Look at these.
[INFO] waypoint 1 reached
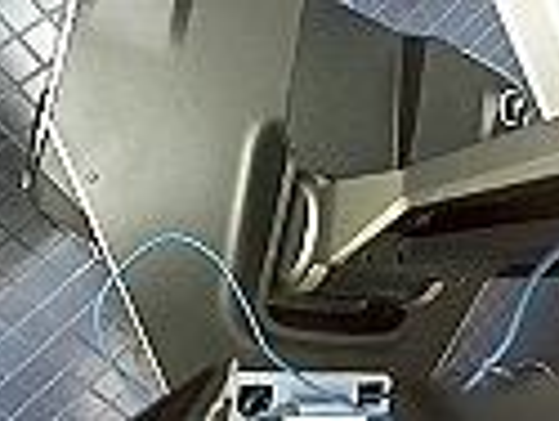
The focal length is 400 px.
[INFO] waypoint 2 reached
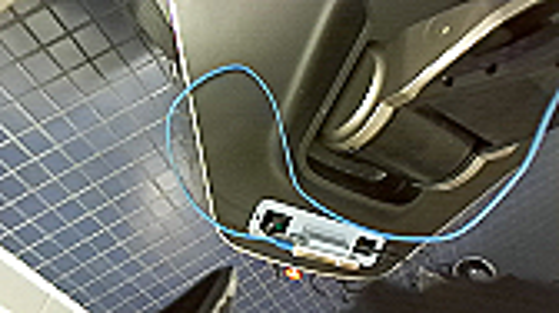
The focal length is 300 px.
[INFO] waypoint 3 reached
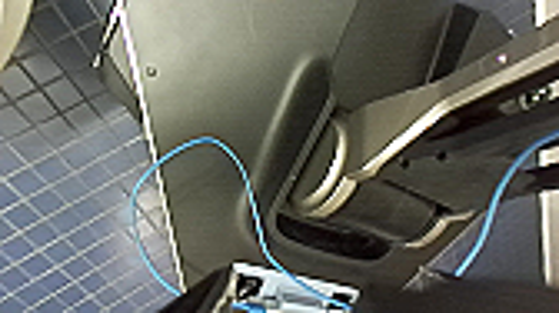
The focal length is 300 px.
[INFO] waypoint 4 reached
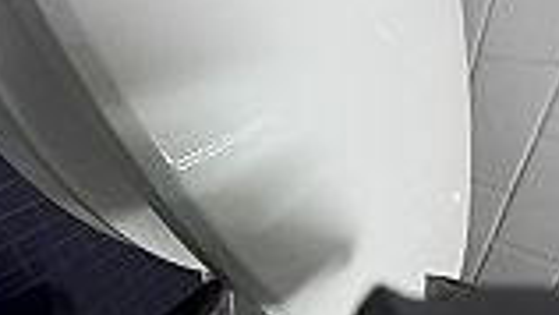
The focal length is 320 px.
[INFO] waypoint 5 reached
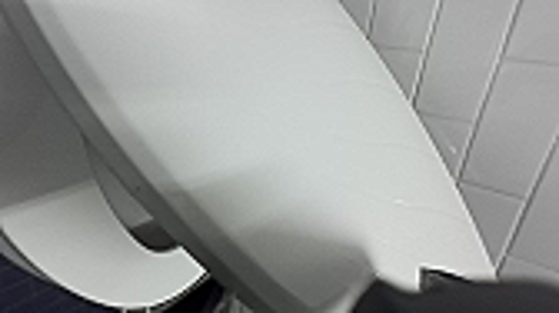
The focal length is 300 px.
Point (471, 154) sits 36.8 centimetres from the camera.
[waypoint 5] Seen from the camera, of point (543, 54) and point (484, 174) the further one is point (484, 174).
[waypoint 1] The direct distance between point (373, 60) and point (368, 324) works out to 36.6 centimetres.
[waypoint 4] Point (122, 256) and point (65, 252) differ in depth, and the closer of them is point (65, 252).
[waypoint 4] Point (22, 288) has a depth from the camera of 56.9 centimetres.
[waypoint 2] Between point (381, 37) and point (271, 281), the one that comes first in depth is point (381, 37).
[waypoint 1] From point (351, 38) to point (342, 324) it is 38.8 centimetres.
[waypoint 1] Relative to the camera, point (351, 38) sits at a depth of 55.9 centimetres.
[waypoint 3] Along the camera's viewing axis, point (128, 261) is 68.7 centimetres out.
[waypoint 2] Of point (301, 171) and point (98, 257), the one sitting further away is point (98, 257).
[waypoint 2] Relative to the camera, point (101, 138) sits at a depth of 62.0 centimetres.
